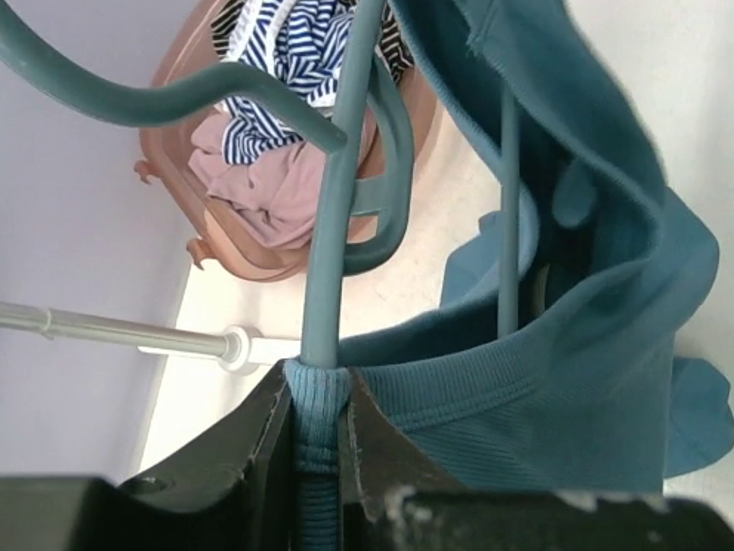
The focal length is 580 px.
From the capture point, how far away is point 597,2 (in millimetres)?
576

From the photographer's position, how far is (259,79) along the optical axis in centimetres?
11.7

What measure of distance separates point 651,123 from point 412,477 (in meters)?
0.523

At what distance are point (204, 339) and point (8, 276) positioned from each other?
9.62 inches

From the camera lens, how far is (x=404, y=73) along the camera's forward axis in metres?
0.640

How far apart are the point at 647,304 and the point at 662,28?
38.7 cm

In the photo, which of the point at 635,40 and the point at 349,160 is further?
the point at 635,40

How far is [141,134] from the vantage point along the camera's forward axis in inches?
30.24

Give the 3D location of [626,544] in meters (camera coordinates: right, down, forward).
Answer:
(0.014, 0.014, 0.031)

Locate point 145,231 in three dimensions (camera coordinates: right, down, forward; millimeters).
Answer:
(-306, -60, 795)

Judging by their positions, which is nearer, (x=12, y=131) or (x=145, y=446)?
(x=12, y=131)

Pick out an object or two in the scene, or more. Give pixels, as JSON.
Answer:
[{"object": "hanger", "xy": [339, 202]}]

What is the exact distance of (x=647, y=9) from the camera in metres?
0.547

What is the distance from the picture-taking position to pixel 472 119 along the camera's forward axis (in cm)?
23.6

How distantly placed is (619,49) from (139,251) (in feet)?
2.024

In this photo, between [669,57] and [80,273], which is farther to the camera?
[80,273]

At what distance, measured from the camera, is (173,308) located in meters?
0.816

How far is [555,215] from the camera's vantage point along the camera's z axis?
251mm
